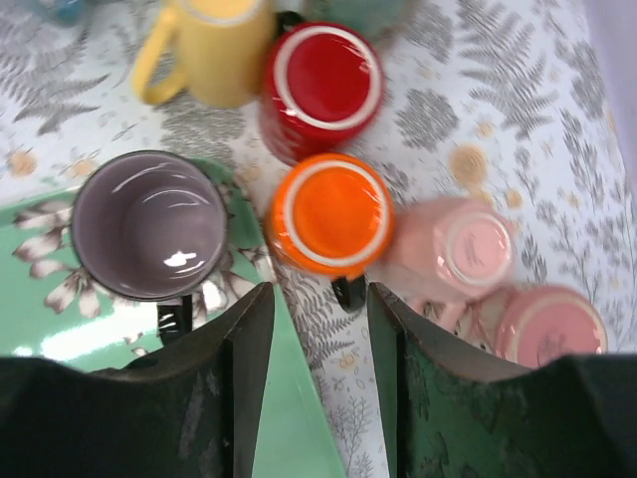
Operator: Range to the tray near (65, 321)?
Robot: 11.6 inches
Operator: Tell me how wide the mug near (330, 214) is.
Robot: 3.2 inches
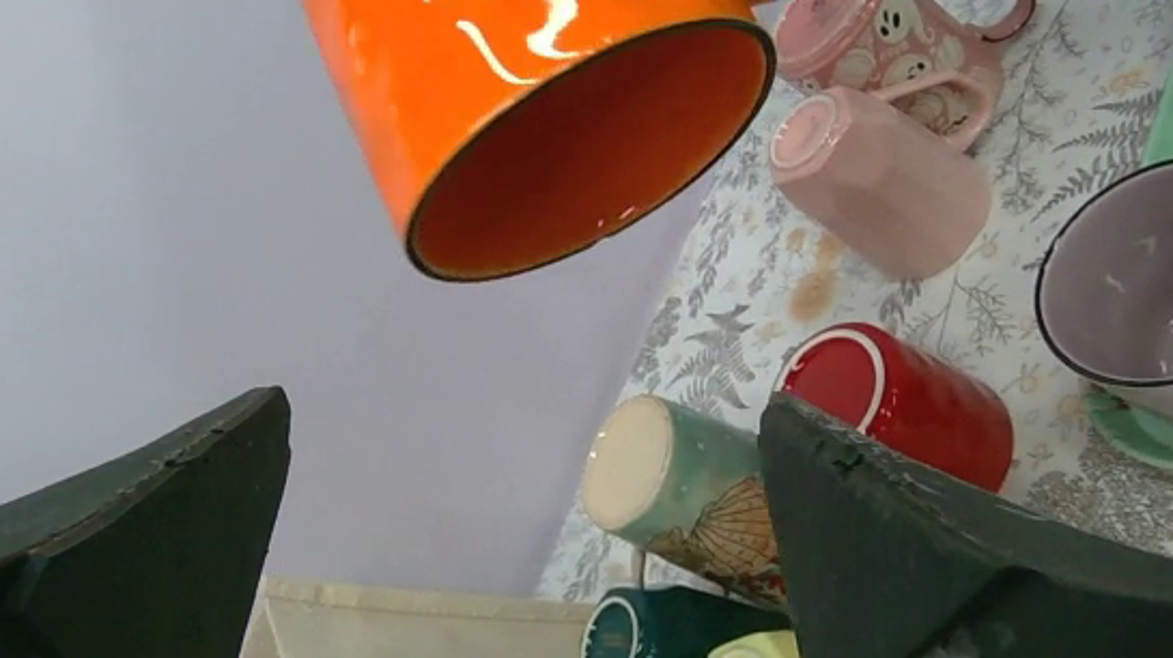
Operator: Range to the pink mug near (898, 190)?
Robot: 17.8 inches
Operator: Tell me how wide the pink mug near (898, 190) is.
Robot: 2.9 inches
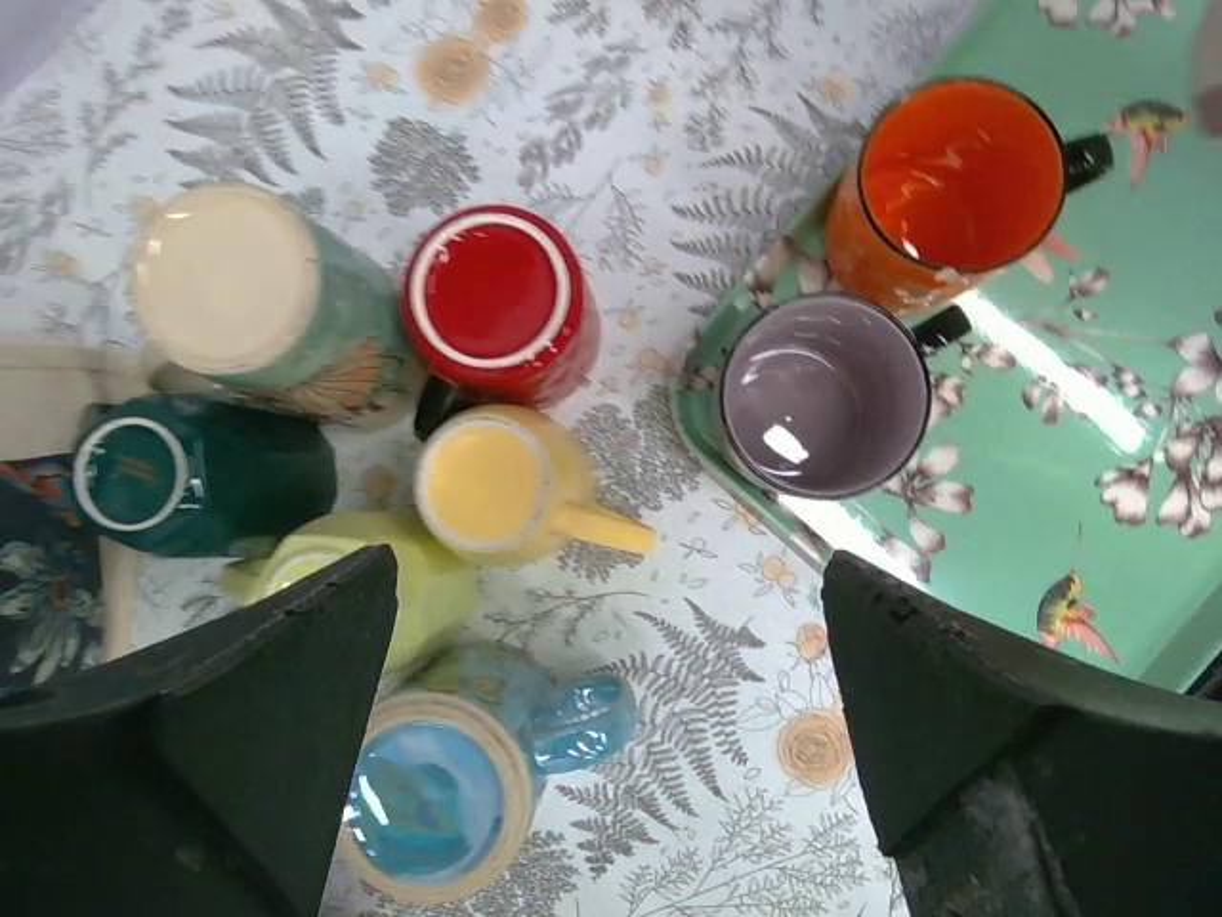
Operator: Range to the orange mug near (961, 176)?
Robot: 14.4 inches
Operator: Tell me how wide the teal mug near (180, 476) is.
Robot: 2.7 inches
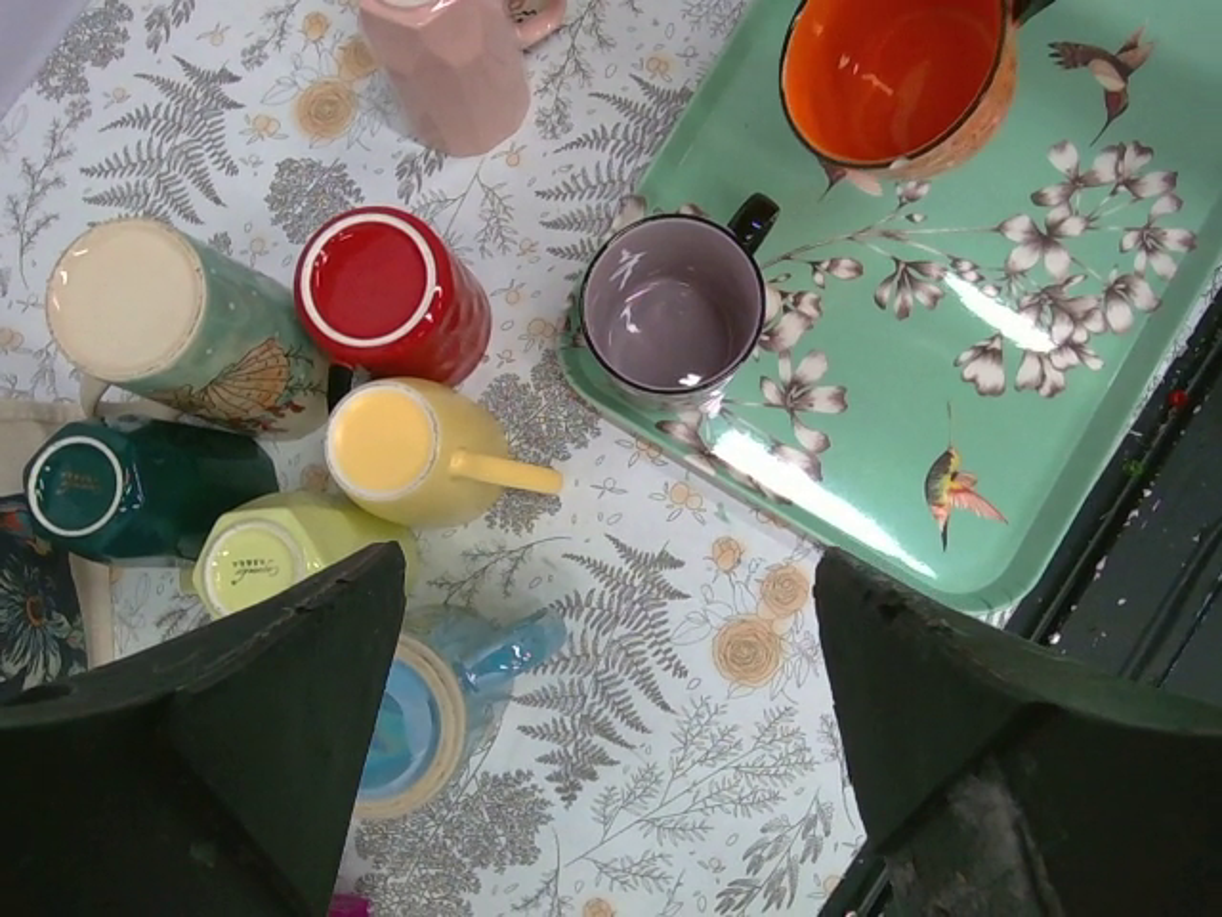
Operator: Range to the teal mug near (128, 488)?
Robot: 13.5 inches
